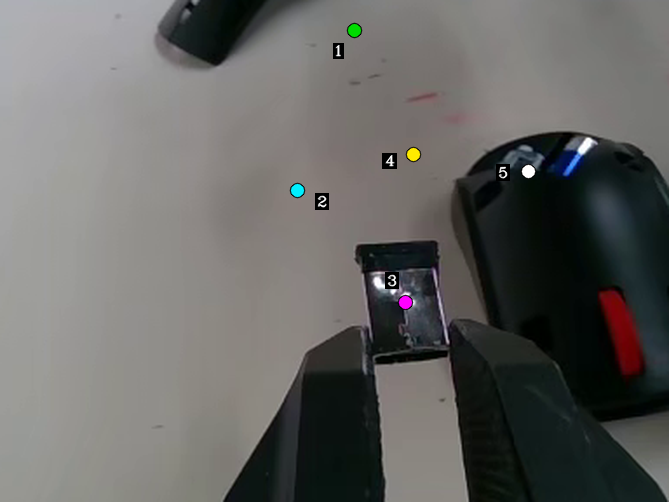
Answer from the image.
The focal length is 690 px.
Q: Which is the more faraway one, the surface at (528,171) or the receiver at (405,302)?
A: the surface at (528,171)
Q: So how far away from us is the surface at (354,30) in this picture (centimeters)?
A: approx. 31.4 centimetres
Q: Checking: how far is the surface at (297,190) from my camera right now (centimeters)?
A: approx. 25.3 centimetres
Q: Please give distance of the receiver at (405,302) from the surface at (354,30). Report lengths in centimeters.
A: approx. 23.2 centimetres
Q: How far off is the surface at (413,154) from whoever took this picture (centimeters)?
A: approx. 25.2 centimetres
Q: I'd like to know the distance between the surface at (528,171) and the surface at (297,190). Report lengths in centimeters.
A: approx. 8.8 centimetres
